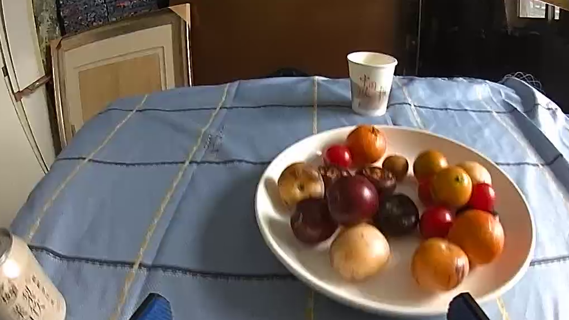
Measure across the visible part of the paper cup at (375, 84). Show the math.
Real span ~ 6.1 cm
Opposite edges: (350, 84), (392, 84)
Span in the image = 392 - 350 = 42 px
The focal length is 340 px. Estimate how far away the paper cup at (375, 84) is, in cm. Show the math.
Distance = focal length * real span / span in the image = 340 * 6.1 / 42 = 49.4 cm
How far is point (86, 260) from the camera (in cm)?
28.2
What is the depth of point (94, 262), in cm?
28.2
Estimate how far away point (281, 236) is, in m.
0.281
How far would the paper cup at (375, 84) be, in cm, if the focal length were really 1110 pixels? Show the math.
Distance = focal length * real span / span in the image = 1110 * 6.1 / 42 = 161.2 cm
